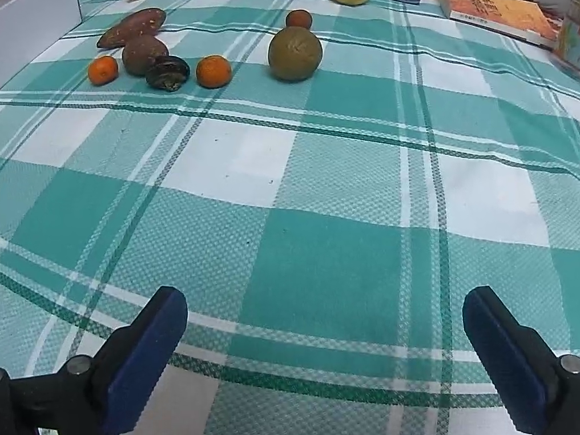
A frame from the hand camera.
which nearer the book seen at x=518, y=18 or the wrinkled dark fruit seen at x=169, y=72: wrinkled dark fruit
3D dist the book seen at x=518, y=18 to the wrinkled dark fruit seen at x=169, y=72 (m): 0.560
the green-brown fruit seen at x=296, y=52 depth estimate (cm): 28.0
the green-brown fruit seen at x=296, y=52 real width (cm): 4.6
